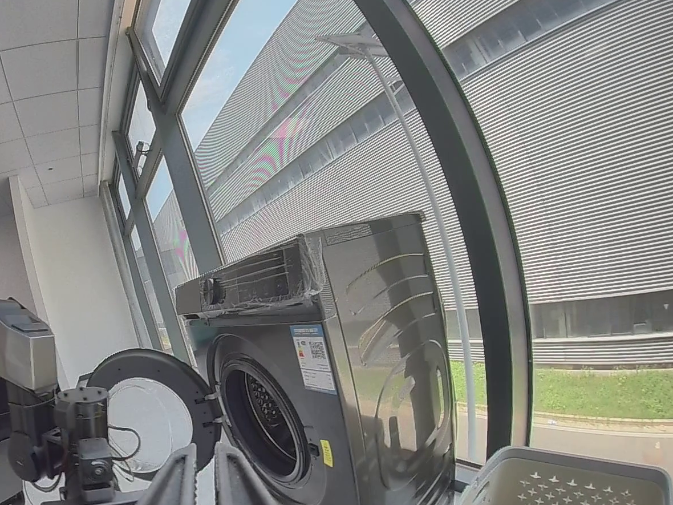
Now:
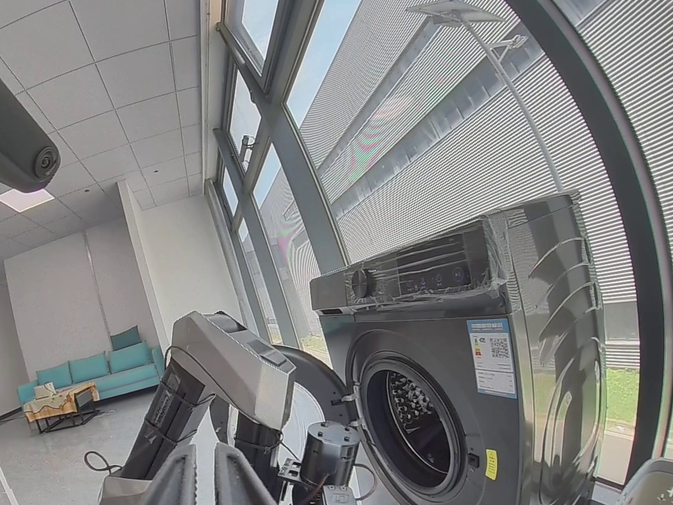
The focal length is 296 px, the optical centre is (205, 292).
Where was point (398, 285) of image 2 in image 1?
[237, 293]
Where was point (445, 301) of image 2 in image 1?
[271, 309]
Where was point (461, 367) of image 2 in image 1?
[292, 367]
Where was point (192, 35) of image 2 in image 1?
[101, 36]
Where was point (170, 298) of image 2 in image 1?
[57, 302]
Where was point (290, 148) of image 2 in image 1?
[180, 158]
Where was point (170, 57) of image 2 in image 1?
[76, 55]
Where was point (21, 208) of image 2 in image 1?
out of view
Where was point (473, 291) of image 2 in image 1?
[290, 301]
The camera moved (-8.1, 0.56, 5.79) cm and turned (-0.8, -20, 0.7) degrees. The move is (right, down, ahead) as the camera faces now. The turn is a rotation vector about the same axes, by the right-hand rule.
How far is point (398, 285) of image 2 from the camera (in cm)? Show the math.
In image 1: (237, 293)
Lens distortion: too large to triangulate
Estimated depth ≈ 46.5 cm
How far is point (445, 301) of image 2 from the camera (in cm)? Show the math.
In image 1: (271, 309)
Lens distortion: too large to triangulate
Estimated depth ≈ 36.9 cm
